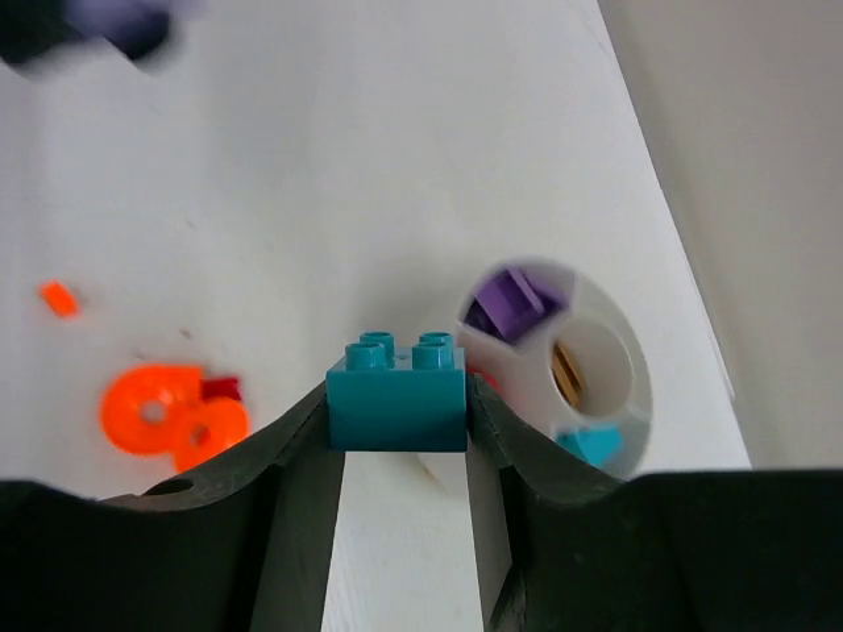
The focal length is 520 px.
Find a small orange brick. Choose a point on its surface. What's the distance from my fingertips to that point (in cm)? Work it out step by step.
Where the fingertips would meet: pixel (405, 387), depth ≈ 14.9 cm
Small orange brick: pixel (57, 295), depth ≈ 26.7 cm
Forward = object depth - fingertip depth = 26.7 - 14.9 = 11.8 cm
Right of the fingertips ≈ -18.5 cm
Down from the fingertips ≈ -3.2 cm
Distance = sqrt(forward^2 + right^2 + down^2) = sqrt(11.8^2 + (-18.5)^2 + (-3.2)^2) = 22.2 cm
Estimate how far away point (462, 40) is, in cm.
49.4
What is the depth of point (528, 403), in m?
0.283
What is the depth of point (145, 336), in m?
0.294
